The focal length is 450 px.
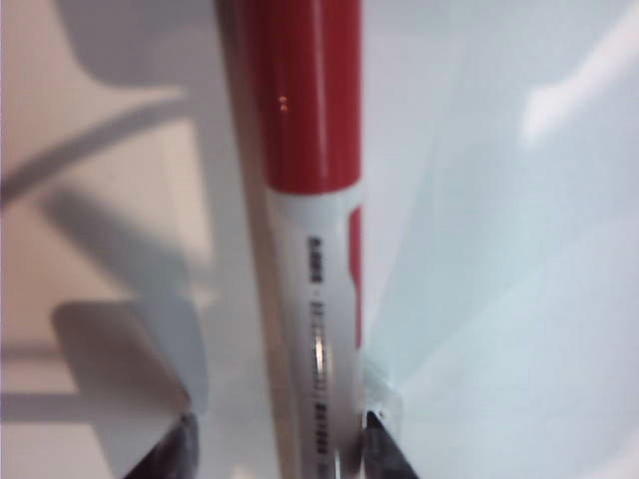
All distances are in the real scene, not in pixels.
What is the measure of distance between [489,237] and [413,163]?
0.02 metres

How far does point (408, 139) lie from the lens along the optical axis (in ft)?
0.26

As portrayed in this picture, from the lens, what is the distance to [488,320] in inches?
3.87

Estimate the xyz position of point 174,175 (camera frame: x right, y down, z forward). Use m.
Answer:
(-0.027, -0.011, 0.081)

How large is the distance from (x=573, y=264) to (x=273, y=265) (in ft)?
0.20

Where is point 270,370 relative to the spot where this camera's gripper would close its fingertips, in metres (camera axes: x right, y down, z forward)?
(-0.004, -0.006, 0.010)

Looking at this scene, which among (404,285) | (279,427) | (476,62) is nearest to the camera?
(476,62)

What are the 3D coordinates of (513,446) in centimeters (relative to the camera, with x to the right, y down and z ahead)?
(5.0, 5.5, 12.0)

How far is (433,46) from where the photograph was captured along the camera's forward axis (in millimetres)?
71

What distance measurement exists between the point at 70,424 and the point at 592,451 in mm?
136

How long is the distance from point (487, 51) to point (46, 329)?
10.3 centimetres

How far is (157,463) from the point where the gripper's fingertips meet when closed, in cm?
2.6

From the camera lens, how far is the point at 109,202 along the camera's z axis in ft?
0.28

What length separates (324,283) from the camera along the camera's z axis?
0.08m

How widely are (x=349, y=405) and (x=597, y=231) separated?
0.06 meters

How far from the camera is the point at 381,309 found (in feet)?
0.32

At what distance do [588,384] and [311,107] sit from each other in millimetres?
94

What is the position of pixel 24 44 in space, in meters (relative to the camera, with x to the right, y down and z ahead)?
(-0.047, -0.030, 0.070)

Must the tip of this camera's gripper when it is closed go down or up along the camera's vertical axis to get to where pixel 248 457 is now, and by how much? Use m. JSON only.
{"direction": "down", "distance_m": 0.022}

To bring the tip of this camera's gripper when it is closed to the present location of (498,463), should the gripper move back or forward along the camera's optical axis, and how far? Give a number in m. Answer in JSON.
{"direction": "forward", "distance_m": 0.028}

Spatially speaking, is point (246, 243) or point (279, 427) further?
point (279, 427)

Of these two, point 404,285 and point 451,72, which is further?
point 404,285

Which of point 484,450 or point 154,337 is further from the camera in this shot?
point 484,450

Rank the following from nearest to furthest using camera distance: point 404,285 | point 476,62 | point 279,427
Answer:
point 476,62, point 404,285, point 279,427

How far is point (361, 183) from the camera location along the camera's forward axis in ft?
0.26

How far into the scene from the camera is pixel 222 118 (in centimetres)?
7.6

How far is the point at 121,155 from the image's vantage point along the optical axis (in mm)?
80
